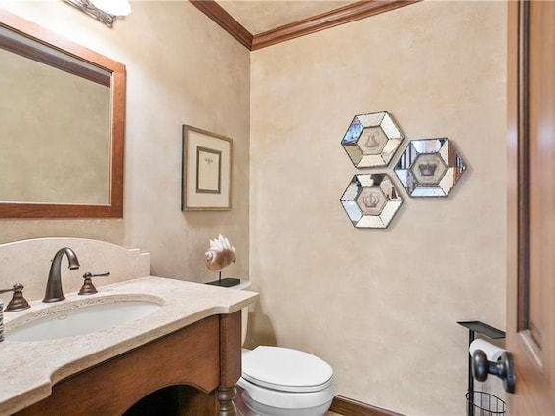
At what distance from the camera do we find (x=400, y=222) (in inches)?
68.5

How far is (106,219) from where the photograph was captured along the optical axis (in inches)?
50.4

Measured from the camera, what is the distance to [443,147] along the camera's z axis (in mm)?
1624

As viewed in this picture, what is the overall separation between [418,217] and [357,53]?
3.33 ft

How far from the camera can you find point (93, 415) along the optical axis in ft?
2.14

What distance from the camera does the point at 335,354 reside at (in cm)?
190

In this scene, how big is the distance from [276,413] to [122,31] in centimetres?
176

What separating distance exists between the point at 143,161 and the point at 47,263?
579 millimetres

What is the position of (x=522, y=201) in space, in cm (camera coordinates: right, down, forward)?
(43, -1, 55)

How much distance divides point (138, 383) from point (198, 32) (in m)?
1.73

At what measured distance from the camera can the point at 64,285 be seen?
1.09 m

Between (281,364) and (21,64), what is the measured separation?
1.58 metres

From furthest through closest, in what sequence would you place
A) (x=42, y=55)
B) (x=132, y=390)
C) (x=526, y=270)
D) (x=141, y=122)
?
(x=141, y=122) > (x=42, y=55) > (x=132, y=390) > (x=526, y=270)

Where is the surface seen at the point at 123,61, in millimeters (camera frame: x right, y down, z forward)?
(-665, -635, 1360)

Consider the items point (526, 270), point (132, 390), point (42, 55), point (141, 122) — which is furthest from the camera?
point (141, 122)

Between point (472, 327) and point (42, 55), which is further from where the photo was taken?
point (472, 327)

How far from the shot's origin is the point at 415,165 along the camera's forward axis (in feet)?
5.53

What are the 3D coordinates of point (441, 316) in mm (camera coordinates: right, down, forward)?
(847, 564, 1640)

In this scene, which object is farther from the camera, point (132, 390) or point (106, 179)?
point (106, 179)

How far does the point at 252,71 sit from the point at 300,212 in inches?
41.2

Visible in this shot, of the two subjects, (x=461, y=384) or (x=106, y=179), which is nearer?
(x=106, y=179)

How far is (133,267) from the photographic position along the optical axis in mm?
1332

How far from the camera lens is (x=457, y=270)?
1609mm
